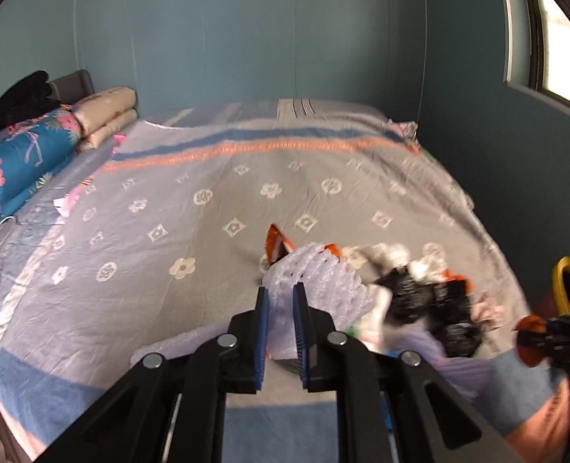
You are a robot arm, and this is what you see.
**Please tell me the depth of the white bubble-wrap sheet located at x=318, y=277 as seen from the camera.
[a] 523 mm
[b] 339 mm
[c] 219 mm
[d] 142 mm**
d

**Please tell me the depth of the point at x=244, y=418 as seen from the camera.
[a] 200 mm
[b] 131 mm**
a

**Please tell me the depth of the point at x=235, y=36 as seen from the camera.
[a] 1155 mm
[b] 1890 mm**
a

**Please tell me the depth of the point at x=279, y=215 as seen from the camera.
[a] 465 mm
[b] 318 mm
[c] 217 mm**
a

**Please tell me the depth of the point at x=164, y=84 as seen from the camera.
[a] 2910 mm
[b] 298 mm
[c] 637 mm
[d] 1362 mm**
d

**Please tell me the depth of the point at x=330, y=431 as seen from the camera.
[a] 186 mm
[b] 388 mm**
a

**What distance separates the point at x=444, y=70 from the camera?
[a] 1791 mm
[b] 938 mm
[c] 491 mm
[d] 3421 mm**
b

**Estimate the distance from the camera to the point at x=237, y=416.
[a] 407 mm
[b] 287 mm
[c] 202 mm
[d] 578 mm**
c

